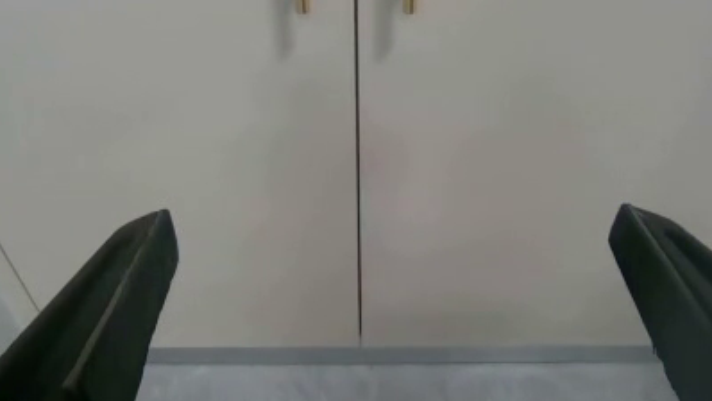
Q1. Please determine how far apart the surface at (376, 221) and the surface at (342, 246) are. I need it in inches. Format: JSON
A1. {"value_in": 2}

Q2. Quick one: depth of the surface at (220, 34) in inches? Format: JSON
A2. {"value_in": 20}

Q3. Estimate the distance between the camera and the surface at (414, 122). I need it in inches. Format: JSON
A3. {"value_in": 22}

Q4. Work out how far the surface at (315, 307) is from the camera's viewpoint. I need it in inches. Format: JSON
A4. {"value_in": 28}

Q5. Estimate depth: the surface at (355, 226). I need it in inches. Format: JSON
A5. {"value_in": 25}

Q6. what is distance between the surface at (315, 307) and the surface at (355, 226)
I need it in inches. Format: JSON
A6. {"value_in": 6}

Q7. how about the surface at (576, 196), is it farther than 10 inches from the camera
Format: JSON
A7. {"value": true}

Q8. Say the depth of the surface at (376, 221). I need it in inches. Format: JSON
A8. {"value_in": 25}

